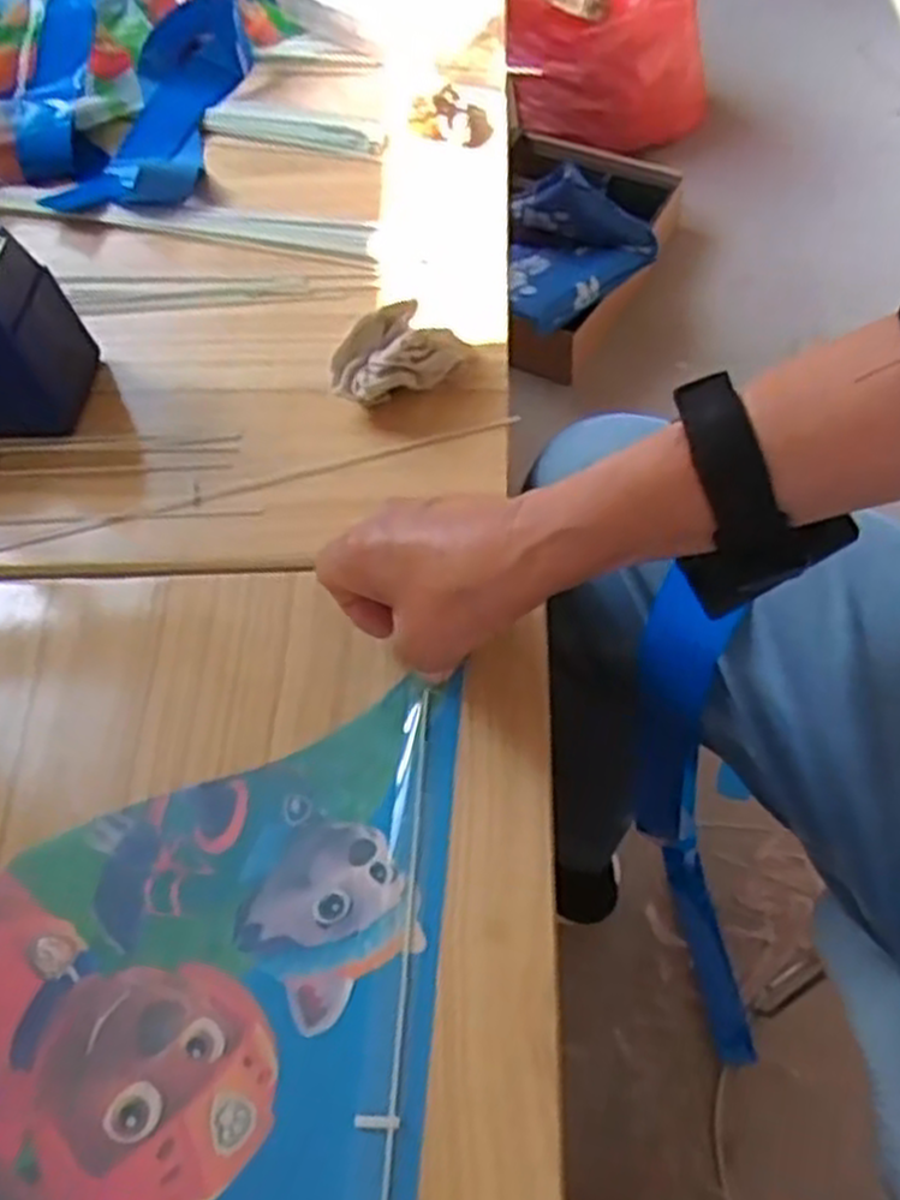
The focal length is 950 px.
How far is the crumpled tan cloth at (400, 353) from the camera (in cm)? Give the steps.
Endpoints: (415, 299), (336, 393)
Actual span ≈ 6.9 cm
Apparent span = sqrt((415 - 336)^2 + (393 - 299)^2) = 123 px
Depth = focal length * actual span / apparent span = 950 * 6.9 / 123 = 53.3 cm
